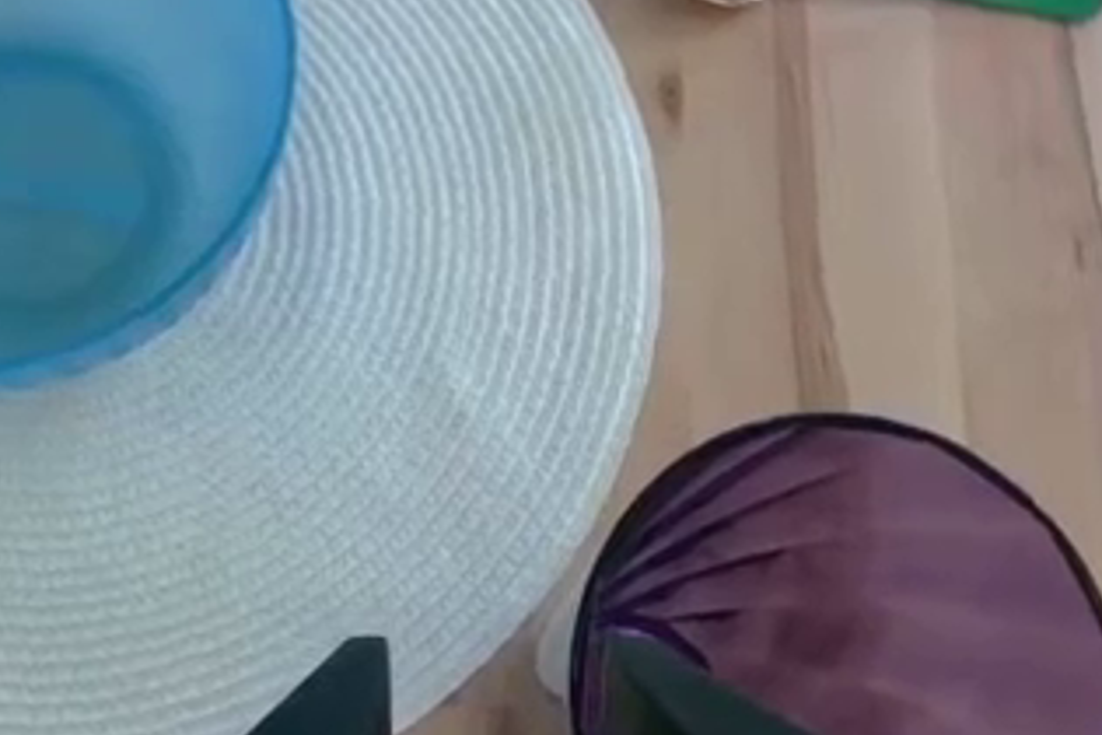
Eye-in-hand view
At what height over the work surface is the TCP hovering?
I'd estimate 21.8 cm.
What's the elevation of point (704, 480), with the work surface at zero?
It's 15.3 cm up.
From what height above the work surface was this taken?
The camera is at 32.7 cm.
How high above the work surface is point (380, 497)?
It's 0.0 cm up.
